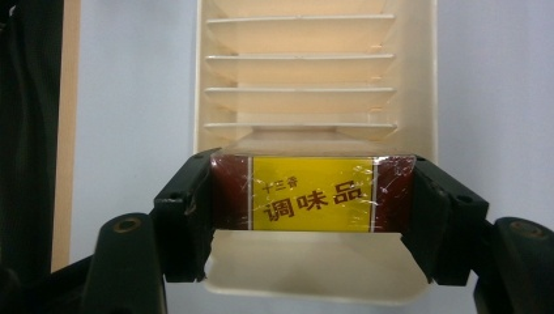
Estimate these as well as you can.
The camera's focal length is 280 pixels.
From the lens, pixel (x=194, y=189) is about 2.7 in away.
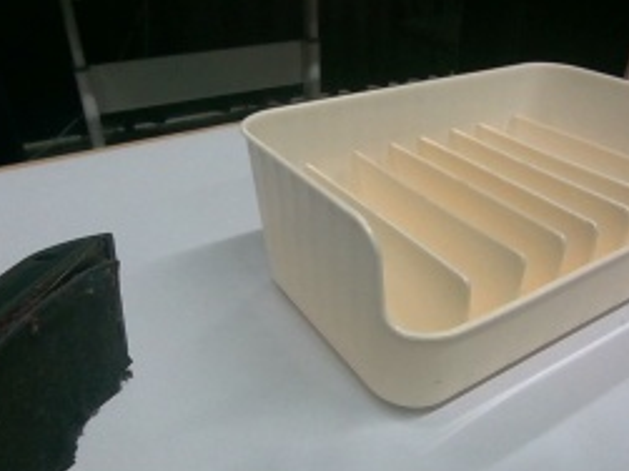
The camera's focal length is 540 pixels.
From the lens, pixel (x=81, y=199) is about 15.5 in away.
